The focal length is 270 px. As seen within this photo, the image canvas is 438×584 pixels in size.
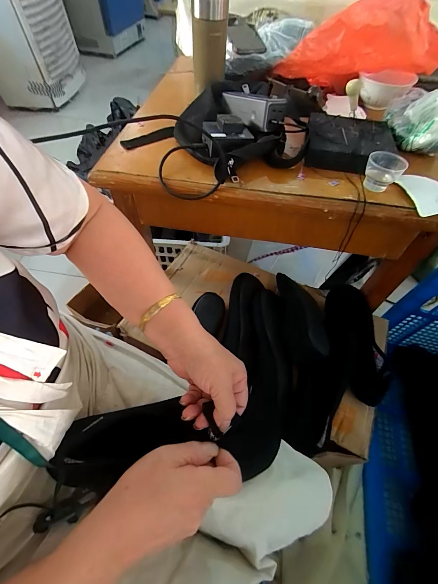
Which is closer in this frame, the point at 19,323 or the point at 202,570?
the point at 19,323

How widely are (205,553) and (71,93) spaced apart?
236.3 centimetres

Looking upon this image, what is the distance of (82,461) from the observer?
0.265m

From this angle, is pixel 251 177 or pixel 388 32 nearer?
pixel 251 177

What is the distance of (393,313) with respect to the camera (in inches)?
28.95

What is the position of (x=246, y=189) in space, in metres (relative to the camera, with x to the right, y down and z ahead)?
(0.044, -0.167, 0.436)

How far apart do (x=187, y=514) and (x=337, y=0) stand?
3.570 feet

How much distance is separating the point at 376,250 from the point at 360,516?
2.113 feet

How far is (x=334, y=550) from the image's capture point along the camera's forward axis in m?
0.592

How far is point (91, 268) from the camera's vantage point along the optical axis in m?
0.302

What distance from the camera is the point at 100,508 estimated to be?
8.89 inches

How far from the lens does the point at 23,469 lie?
0.835ft

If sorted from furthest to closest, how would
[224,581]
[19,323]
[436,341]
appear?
[436,341] > [224,581] > [19,323]

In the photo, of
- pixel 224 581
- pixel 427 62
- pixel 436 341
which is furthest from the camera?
pixel 436 341

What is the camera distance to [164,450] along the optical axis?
0.260 metres

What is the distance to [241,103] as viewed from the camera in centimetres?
48.0

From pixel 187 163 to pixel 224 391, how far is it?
15.22 inches

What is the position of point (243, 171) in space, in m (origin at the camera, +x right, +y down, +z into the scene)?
(0.042, -0.204, 0.454)

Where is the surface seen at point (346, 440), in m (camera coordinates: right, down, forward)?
(0.238, 0.277, 0.503)

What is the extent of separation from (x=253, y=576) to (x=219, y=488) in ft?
0.491

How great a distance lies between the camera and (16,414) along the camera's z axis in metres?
0.200

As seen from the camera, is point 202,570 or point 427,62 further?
point 427,62

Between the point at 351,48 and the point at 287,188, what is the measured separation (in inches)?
15.11
